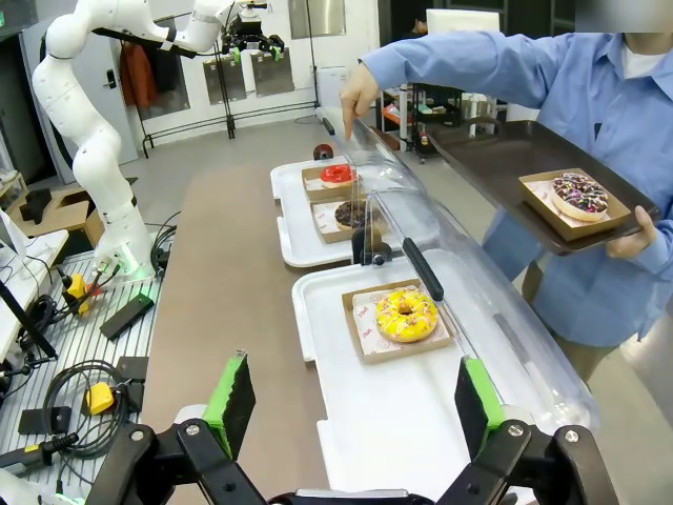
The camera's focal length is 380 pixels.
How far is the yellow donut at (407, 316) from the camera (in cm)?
56.7
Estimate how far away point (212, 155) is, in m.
3.47
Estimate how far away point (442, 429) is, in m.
0.43
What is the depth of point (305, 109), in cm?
403.7
